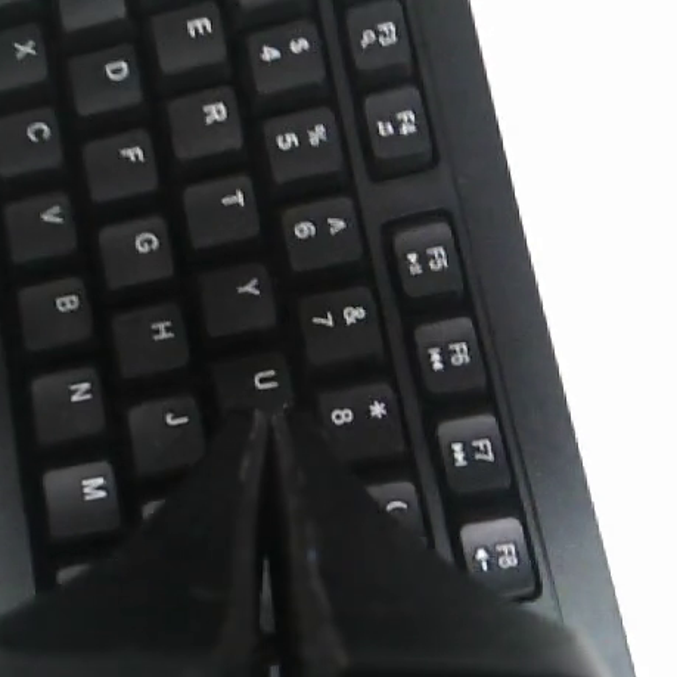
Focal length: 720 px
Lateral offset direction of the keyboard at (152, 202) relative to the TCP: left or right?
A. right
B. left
B
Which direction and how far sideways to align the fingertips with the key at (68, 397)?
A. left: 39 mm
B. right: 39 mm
A
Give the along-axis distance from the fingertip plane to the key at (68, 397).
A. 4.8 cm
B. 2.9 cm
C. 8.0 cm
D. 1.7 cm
B
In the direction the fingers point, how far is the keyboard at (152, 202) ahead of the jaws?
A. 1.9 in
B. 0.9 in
A
